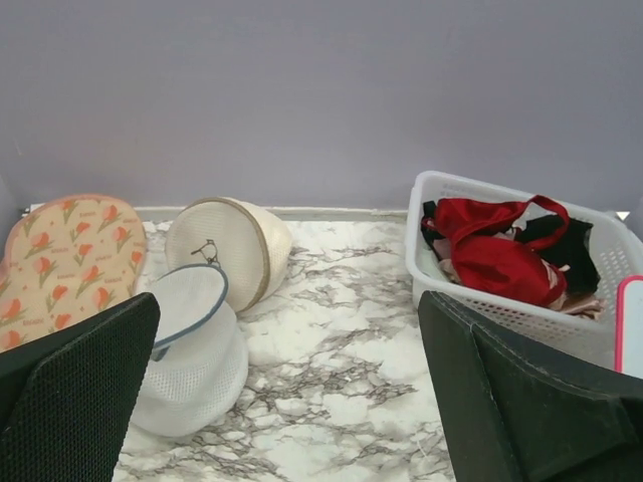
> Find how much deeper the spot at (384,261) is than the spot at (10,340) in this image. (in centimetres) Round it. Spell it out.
twenty-two centimetres
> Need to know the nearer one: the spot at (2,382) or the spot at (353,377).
the spot at (2,382)
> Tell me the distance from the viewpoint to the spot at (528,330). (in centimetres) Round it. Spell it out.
sixty-one centimetres
